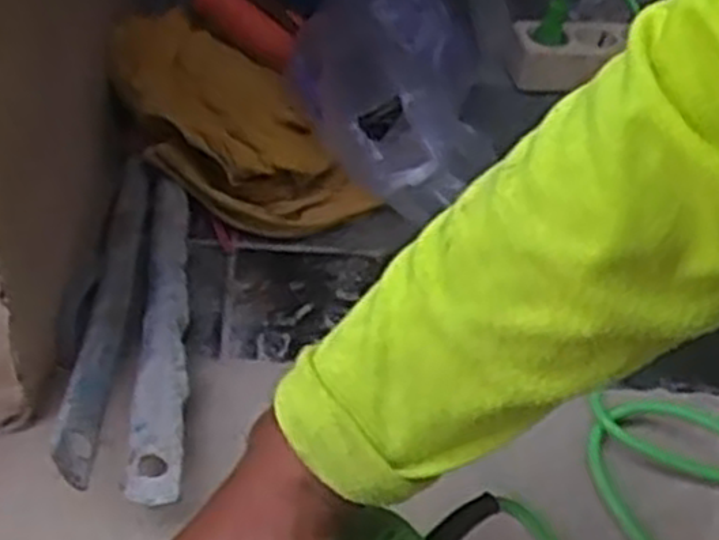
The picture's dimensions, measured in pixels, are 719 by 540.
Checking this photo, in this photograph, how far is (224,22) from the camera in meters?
0.777

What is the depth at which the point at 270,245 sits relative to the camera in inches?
27.59

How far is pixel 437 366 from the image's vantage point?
35.5cm

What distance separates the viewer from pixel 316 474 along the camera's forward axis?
0.370m

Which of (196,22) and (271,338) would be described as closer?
(271,338)

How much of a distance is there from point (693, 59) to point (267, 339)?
0.378 meters

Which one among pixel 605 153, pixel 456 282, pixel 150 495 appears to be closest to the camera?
pixel 605 153

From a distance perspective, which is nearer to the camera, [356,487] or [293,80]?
[356,487]

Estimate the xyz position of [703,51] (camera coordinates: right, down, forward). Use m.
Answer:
(0.100, -0.063, 0.306)

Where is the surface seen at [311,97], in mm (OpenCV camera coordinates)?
(-35, -123, 740)

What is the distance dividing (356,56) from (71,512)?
0.355 metres

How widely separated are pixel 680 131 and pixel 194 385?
363 mm

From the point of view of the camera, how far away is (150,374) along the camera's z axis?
575mm

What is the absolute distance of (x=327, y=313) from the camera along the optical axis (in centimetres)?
66.4

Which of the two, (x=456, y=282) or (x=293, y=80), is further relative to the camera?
(x=293, y=80)

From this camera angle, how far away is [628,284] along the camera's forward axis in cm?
33.4

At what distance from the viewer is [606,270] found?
32.8 centimetres

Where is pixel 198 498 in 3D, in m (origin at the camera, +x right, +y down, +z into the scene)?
(-0.090, 0.128, 0.563)

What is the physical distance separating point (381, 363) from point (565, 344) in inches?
2.58

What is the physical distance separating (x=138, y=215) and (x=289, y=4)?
270mm

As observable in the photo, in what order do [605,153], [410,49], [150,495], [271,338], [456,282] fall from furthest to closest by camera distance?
[410,49], [271,338], [150,495], [456,282], [605,153]

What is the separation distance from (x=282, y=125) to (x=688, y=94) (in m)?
0.449

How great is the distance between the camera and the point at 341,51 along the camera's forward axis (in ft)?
2.349
